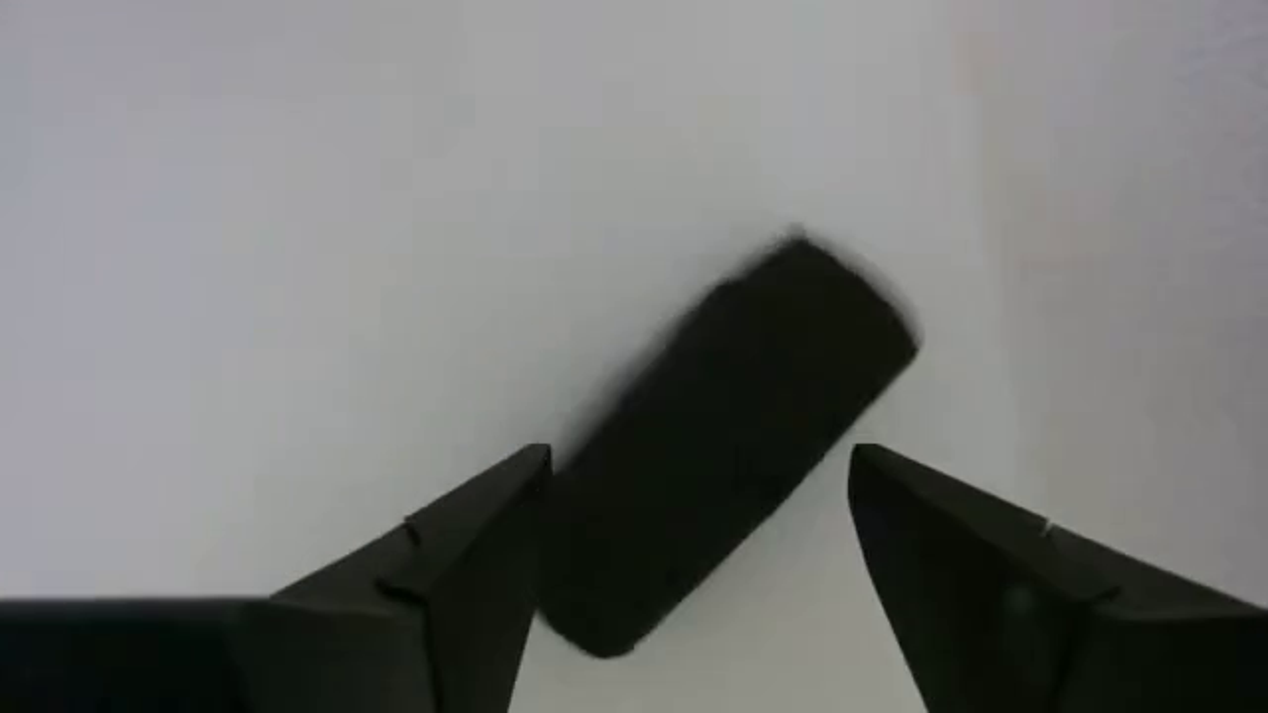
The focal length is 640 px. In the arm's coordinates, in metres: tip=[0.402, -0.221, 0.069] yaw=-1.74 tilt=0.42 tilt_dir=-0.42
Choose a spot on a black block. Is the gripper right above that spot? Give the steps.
Black block: at (734, 424)
Where the gripper would land: (663, 447)
Error right in the image ≈ 0.016 m
Error up in the image ≈ 0.005 m
Image right, in the arm's axes = (cos(yaw), sin(yaw)) = (cos(-1.74), sin(-1.74)) = (-0.168, -0.986)
Image up, in the arm's axes = (-sin(yaw), cos(yaw)) = (0.986, -0.168)
Move = error right · image right + error up · image up = 0.016 · (-0.168, -0.986) + 0.005 · (0.986, -0.168) = (0.002, -0.017) m
Target = tip + move = (0.402, -0.221) + (0.002, -0.017) = (0.404, -0.238) m
Distance to move = √(0.002² + (-0.017)²) = 0.017 m
Lined up (within 0.02 m)? 0.017 < 0.02, so yes
